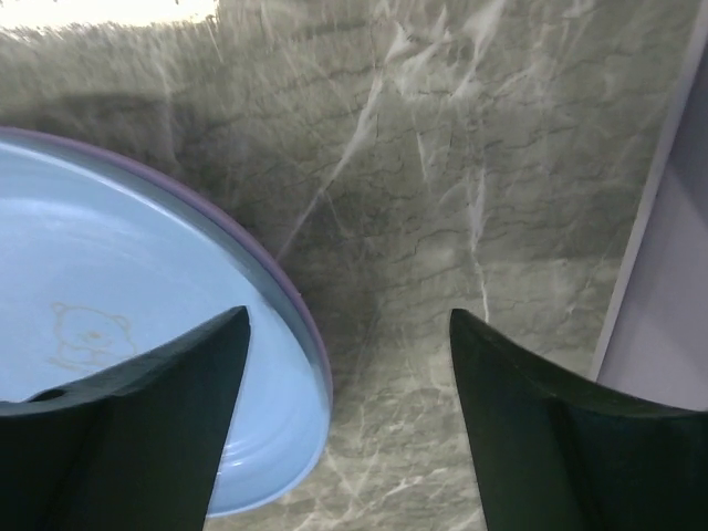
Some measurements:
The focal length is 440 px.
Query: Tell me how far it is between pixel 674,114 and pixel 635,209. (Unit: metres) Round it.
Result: 0.03 m
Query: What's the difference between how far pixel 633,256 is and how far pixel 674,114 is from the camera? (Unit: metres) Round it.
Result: 0.03 m
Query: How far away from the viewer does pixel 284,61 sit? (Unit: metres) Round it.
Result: 0.13 m
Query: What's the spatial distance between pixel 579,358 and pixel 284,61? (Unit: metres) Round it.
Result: 0.17 m
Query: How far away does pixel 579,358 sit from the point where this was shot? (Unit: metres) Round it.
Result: 0.19 m
